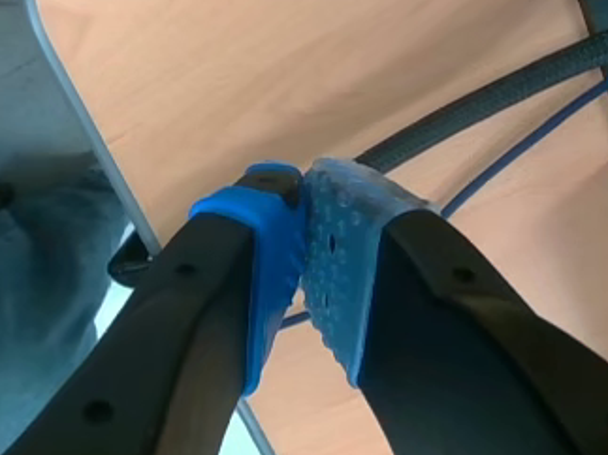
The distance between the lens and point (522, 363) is 0.078 metres.
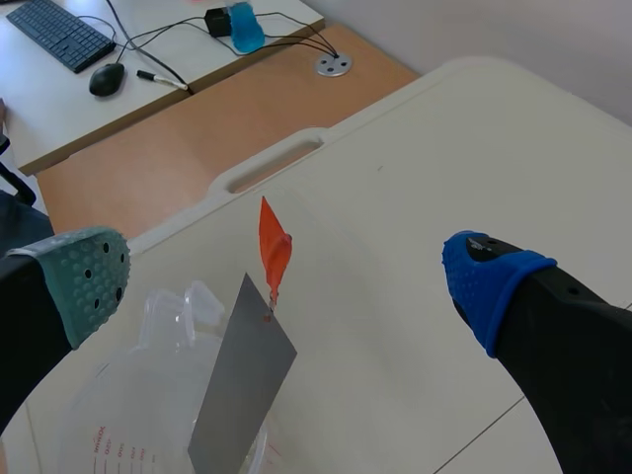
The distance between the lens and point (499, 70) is 0.389 metres.
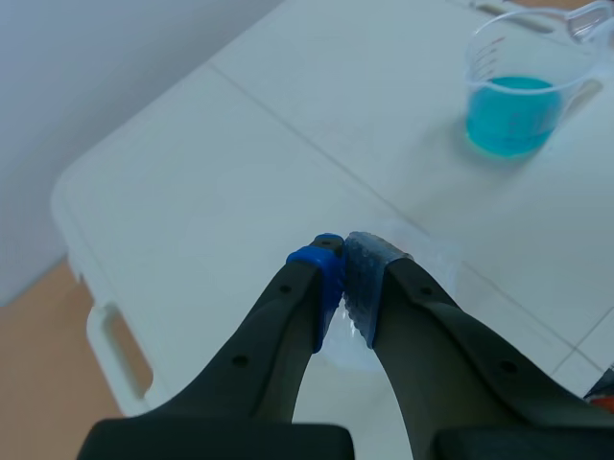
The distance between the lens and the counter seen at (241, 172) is 0.409 metres.
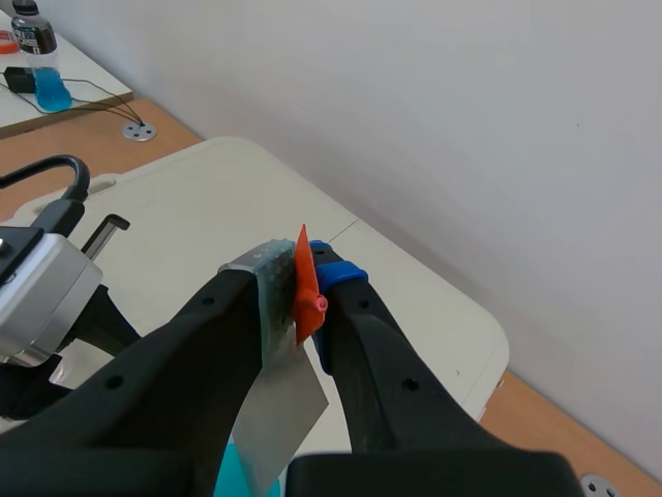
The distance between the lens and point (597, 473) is 0.660 metres.
